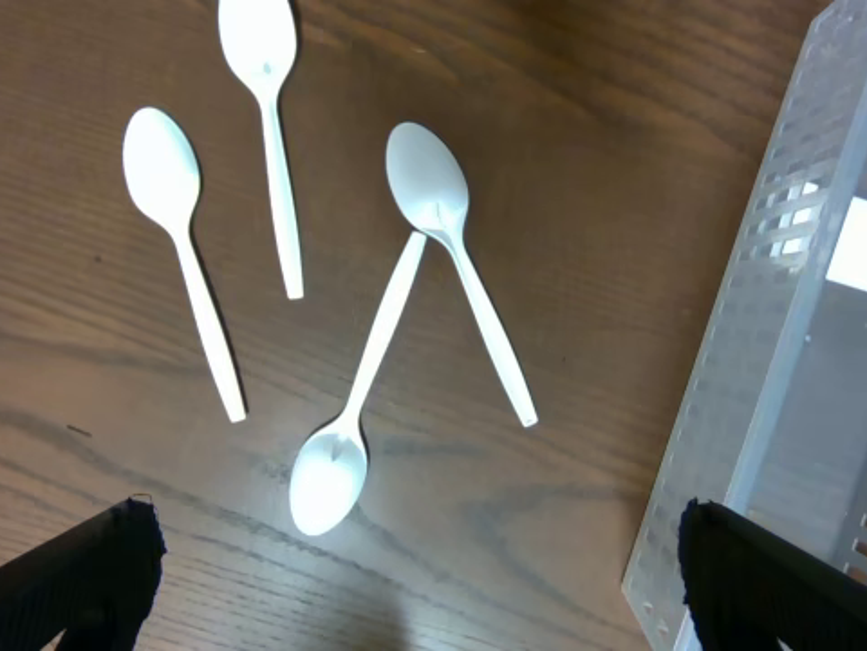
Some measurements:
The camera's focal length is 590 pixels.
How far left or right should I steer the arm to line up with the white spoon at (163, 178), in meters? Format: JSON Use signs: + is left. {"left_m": 0.13}
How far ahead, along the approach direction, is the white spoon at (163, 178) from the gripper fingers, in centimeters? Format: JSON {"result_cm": 23}
